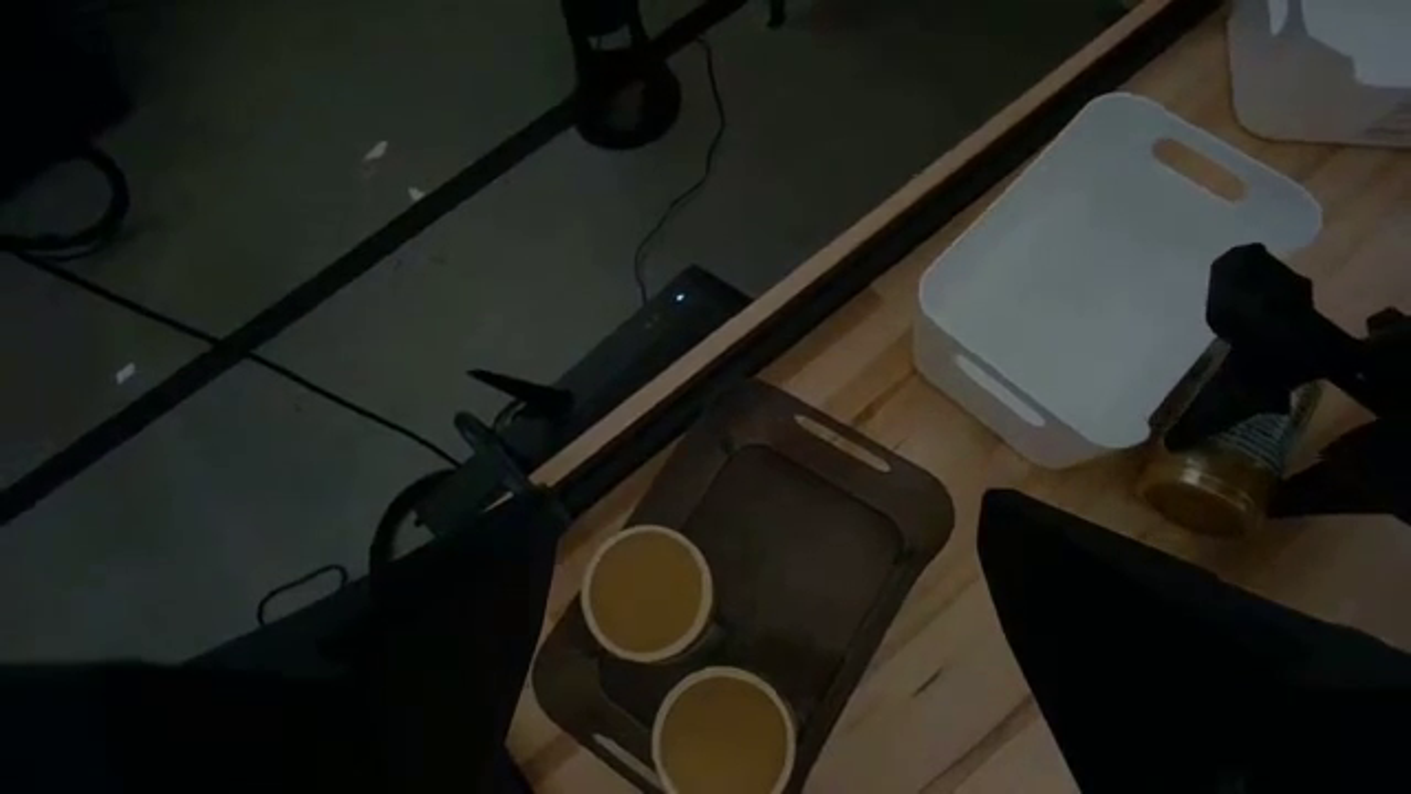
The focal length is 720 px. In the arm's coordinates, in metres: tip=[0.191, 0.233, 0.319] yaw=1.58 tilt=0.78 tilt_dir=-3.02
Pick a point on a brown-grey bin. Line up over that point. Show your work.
Brown-grey bin: at (750, 578)
Going straight down, the gripper lands at: (792, 672)
Error right in the picture: about -0.022 m
Error up in the picture: about 0.052 m
Picture right, in the arm's axes = (cos(yaw), sin(yaw)) = (cos(1.58), sin(1.58)) = (-0.009, 1.000)
Picture up, in the arm's axes = (-sin(yaw), cos(yaw)) = (-1.000, -0.009)
Move = error right * picture right + error up * picture up = -0.022 * (-0.009, 1.000) + 0.052 * (-1.000, -0.009) = (-0.052, -0.022) m
Goal = tip + move = (0.191, 0.233) + (-0.052, -0.022) = (0.139, 0.211) m
Length of the move = sqrt((-0.052)^2 + (-0.022)^2) = 0.056 m
Lined up already (within 0.02 m)? 0.056 >= 0.02, so no
